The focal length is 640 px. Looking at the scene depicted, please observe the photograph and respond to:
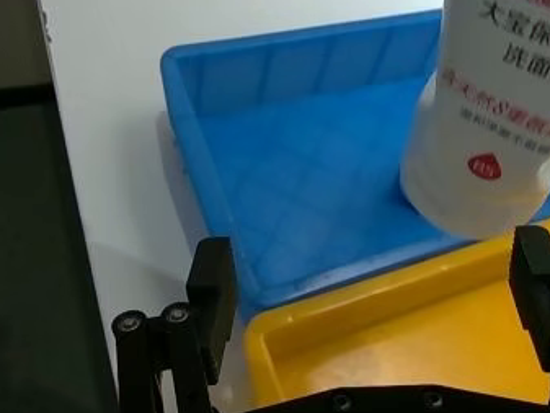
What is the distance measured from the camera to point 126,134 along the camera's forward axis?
465mm

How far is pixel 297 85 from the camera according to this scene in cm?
47.8

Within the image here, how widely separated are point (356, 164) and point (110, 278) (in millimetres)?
186

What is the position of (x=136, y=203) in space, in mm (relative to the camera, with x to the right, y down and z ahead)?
(-91, -2, 440)

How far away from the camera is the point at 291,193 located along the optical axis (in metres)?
0.451

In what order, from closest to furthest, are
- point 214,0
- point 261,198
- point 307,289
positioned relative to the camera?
point 307,289
point 261,198
point 214,0

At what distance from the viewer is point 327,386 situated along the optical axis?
385 millimetres

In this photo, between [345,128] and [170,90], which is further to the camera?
[345,128]

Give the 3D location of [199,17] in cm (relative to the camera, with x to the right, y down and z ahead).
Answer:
(-5.9, -15.3, 52.2)

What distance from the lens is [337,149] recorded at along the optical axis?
0.473 meters

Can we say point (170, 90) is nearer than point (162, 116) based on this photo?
Yes

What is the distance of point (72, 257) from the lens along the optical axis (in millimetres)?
1073

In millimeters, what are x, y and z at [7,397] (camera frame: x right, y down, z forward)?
(-378, 272, 966)

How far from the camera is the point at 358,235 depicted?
1.440 feet

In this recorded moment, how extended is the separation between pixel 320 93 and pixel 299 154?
0.058 m

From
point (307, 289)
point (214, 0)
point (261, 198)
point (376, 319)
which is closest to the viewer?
point (307, 289)

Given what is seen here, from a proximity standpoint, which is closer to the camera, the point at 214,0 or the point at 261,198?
the point at 261,198

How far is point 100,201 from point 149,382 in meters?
0.306

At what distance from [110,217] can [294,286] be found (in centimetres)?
14.6

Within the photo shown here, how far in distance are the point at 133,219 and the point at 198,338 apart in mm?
285

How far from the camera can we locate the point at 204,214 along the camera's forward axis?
367 mm

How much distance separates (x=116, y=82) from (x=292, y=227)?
17.3 centimetres

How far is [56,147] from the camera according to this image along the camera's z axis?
1.162 meters
